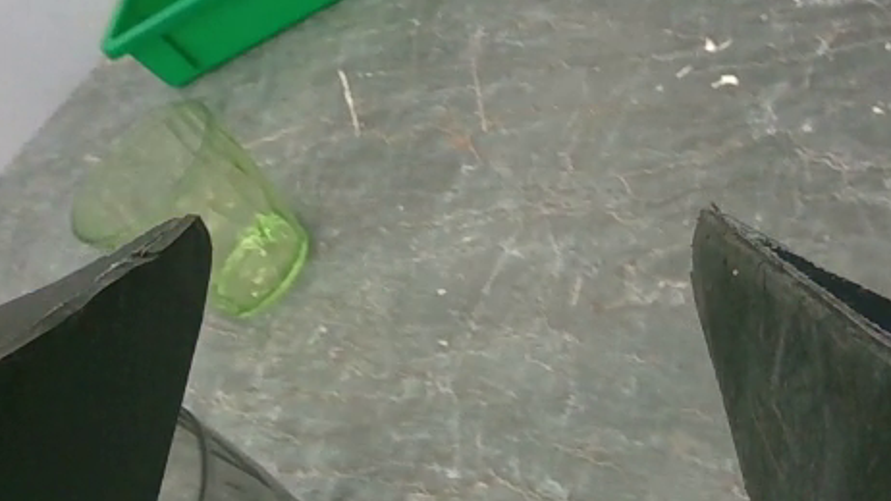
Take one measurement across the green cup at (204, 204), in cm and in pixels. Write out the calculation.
True size ≈ 11.0 cm
Edges: (105, 154), (305, 255)
Size in the image = √((305 - 105)² + (255 - 154)²) = 224 px
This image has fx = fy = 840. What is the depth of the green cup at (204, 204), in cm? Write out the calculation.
Distance from the camera = focal length · true size / size in the image = 840 · 11.0 / 224 = 41.2 cm
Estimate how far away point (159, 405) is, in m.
0.125
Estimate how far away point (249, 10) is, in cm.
58.5
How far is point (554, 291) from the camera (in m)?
0.338
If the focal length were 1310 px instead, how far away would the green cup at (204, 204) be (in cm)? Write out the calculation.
Distance from the camera = focal length · true size / size in the image = 1310 · 11.0 / 224 = 64.3 cm
